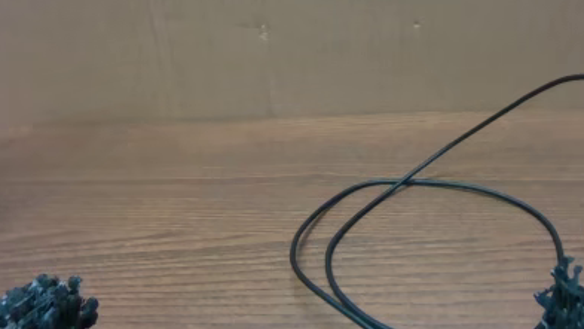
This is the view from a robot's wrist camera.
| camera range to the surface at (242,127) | 651 mm |
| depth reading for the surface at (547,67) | 564 mm |
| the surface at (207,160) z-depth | 580 mm |
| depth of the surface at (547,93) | 580 mm |
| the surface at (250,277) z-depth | 391 mm |
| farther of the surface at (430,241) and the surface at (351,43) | the surface at (351,43) |
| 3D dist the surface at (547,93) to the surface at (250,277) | 436 mm |
